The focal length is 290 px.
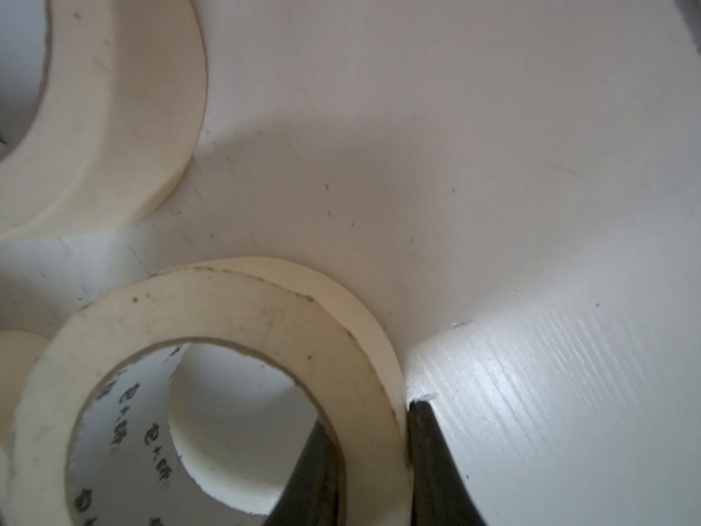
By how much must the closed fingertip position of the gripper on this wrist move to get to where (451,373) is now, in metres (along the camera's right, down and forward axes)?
(0.035, -0.008, 0.022)

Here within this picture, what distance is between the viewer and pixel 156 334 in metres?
0.080

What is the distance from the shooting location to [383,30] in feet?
0.334

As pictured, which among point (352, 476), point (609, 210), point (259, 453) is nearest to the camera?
point (352, 476)

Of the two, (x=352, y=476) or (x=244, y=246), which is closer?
(x=352, y=476)

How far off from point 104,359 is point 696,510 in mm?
223

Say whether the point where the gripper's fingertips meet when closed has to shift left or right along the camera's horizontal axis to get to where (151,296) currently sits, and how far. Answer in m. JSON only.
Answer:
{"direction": "left", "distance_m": 0.057}

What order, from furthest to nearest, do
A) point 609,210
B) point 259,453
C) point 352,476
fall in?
point 259,453 > point 609,210 > point 352,476

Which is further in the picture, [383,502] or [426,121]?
[426,121]

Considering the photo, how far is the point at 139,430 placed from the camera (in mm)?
110

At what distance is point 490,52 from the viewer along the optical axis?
0.099 metres

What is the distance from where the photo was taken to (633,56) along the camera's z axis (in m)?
0.094

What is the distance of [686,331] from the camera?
0.106m

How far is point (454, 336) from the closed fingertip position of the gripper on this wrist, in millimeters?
47

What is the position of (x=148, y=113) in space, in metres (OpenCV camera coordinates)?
(-0.060, -0.041, 0.090)

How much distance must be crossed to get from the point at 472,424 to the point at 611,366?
0.058 m

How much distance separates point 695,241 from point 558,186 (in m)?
0.054

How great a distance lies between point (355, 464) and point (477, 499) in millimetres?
87

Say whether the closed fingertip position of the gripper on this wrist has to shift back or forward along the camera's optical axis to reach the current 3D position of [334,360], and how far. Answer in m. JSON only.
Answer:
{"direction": "back", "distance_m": 0.023}

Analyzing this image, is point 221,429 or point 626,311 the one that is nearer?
point 626,311

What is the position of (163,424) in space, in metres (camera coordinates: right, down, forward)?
(-0.075, 0.061, 0.125)

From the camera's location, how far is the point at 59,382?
8.5 cm

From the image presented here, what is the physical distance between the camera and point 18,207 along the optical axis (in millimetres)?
88

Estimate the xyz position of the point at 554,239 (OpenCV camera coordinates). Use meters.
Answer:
(0.076, -0.008, 0.106)

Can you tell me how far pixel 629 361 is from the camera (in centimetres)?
10.9

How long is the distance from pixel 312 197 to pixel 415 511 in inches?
3.72

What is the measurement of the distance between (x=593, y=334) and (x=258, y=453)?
0.144 meters
